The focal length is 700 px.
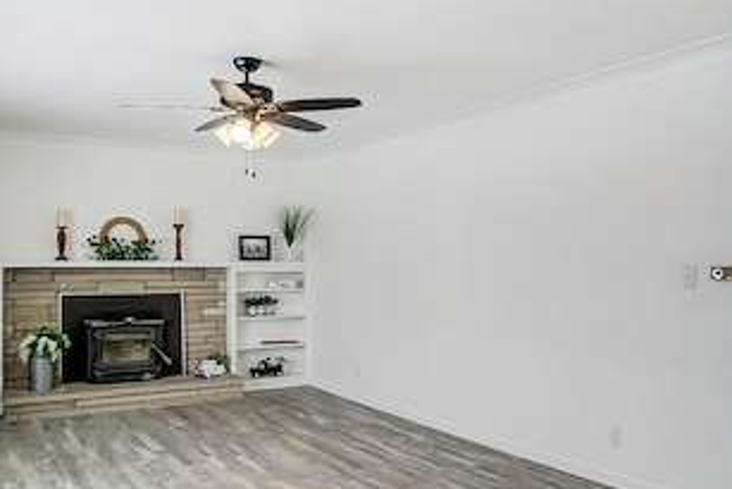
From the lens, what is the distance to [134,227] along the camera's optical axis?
7.40 meters

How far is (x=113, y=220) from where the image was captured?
7.30 meters

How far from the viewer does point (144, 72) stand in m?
4.57

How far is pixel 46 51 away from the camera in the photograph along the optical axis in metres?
4.14

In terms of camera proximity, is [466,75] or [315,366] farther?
[315,366]

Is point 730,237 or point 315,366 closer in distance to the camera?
point 730,237

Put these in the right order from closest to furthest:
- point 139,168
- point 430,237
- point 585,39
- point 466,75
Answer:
point 585,39 < point 466,75 < point 430,237 < point 139,168

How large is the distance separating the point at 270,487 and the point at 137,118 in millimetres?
3320

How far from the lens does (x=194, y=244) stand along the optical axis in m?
7.79

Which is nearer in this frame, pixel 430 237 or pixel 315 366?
pixel 430 237

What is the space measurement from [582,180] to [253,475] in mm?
2961

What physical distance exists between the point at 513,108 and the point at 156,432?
3.87 metres

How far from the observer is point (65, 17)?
3575 mm

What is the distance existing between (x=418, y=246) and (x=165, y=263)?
2.74m

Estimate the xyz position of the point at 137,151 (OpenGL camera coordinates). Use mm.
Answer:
(-2385, 970, -7409)

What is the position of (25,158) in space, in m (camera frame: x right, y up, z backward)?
(-3.31, 0.83, -6.91)

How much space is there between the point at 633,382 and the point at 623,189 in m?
1.22

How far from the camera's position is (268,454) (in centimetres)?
521

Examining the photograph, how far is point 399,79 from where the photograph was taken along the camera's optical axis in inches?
184

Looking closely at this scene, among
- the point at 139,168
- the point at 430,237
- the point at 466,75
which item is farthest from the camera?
the point at 139,168

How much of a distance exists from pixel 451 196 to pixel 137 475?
3.18 m

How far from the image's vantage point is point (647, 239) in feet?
14.1

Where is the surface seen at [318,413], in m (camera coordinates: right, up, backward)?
(-0.44, -1.58, -6.55)
